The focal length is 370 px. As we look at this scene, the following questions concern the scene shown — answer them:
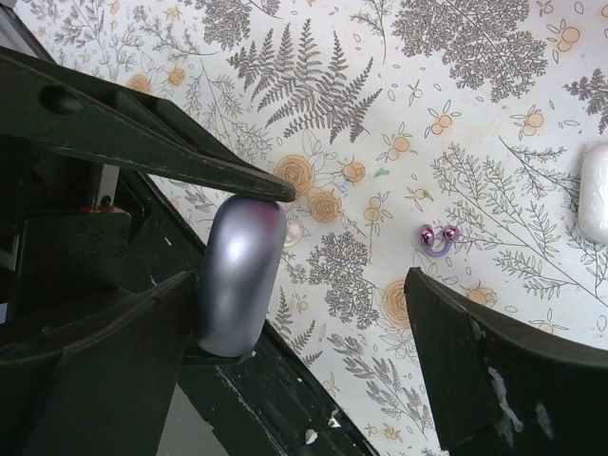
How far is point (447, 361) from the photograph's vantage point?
0.11m

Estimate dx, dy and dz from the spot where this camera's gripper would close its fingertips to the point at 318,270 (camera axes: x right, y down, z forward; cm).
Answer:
(1.4, 1.5, 18.2)

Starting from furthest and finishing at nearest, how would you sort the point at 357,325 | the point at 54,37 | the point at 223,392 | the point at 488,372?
1. the point at 54,37
2. the point at 223,392
3. the point at 357,325
4. the point at 488,372

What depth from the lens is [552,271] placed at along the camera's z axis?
0.26 m

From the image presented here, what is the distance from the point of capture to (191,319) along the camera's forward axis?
141 millimetres

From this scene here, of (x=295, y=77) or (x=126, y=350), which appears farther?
(x=295, y=77)

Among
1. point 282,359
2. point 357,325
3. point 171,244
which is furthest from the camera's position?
point 171,244

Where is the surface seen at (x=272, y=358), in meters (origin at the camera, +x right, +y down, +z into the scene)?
(-0.031, 0.120, 0.355)

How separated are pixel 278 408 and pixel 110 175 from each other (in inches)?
10.79

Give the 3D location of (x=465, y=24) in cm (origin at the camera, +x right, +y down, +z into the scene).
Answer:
(12.3, -15.8, 28.1)

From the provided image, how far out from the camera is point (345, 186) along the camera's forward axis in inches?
12.61

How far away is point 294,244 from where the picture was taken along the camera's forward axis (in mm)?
338

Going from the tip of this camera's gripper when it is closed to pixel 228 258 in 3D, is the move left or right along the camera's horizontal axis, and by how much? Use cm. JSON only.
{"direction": "left", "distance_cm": 2.4}

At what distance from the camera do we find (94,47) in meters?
0.44

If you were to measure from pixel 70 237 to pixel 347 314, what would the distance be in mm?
226

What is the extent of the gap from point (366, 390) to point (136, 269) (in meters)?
0.28

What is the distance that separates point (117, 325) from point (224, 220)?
0.05m

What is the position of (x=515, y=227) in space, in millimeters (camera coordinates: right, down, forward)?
(154, -3, 271)

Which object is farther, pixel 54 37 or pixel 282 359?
pixel 54 37

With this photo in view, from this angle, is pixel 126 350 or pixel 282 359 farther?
pixel 282 359

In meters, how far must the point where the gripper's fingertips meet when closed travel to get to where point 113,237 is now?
0.09

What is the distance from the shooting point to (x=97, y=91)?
0.14m

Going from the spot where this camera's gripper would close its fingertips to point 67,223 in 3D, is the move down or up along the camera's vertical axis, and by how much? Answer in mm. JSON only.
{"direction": "up", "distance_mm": 23}

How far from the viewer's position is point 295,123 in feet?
1.11

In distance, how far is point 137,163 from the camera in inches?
4.64

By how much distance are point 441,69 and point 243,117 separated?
0.590 ft

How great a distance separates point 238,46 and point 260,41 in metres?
0.02
